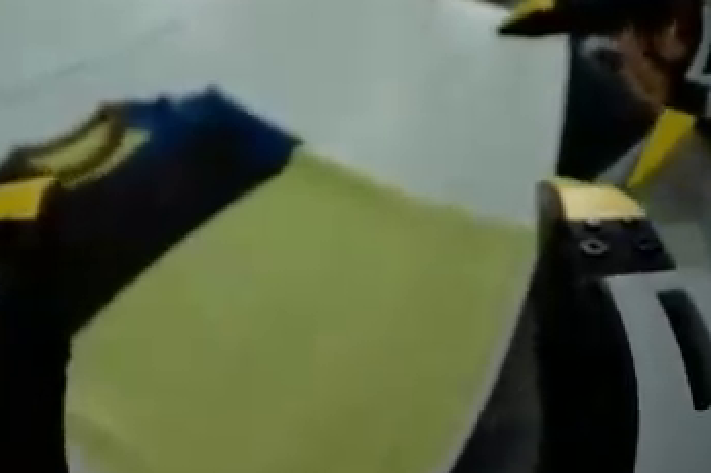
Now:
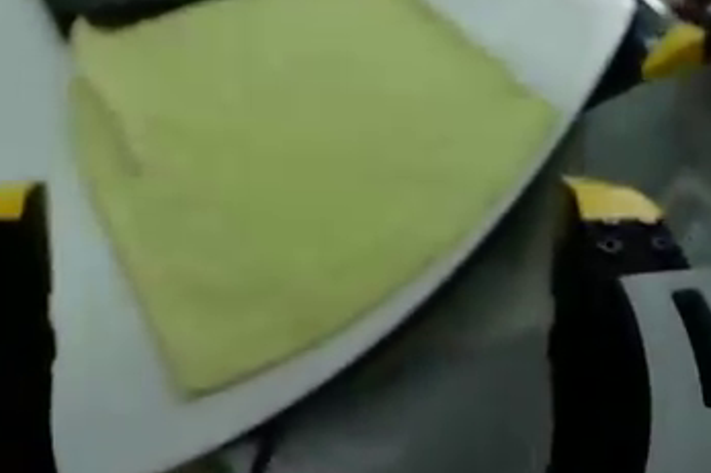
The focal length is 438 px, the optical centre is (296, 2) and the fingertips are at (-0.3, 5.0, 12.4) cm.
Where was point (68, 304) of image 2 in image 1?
out of view
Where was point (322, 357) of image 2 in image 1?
out of view
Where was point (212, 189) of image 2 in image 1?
[212, 470]
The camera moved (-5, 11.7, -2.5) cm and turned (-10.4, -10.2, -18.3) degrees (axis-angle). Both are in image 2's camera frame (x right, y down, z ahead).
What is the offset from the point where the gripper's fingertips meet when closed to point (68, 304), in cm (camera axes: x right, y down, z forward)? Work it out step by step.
In image 1: out of view, so can't triangulate
Depth ~ 14.8 cm
Right of the camera ~ -10.7 cm
Down from the camera ~ 14.2 cm
From the fingertips = (right, down, depth) - fingertips = (-10.7, 14.2, 14.8) - (-0.3, 5.0, 12.4) = (-10.4, 9.2, 2.4) cm
If I closed now, would that point be between the fingertips? no
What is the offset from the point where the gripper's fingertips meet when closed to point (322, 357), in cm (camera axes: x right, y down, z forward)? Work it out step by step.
In image 1: out of view, so can't triangulate
Depth ~ 16.0 cm
Right of the camera ~ 1.3 cm
Down from the camera ~ 17.2 cm
From the fingertips = (right, down, depth) - fingertips = (1.3, 17.2, 16.0) - (-0.3, 5.0, 12.4) = (1.6, 12.2, 3.6) cm
If I closed now, would that point be between the fingertips? no
